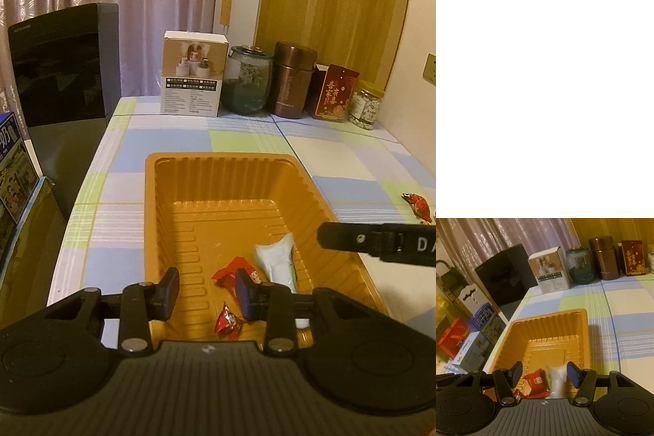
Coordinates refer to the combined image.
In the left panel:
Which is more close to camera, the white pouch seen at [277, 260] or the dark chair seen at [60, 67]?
white pouch
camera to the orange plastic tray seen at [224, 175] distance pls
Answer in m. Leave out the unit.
0.337
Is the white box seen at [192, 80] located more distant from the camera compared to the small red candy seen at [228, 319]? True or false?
true
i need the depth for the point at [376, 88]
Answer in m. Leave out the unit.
0.579
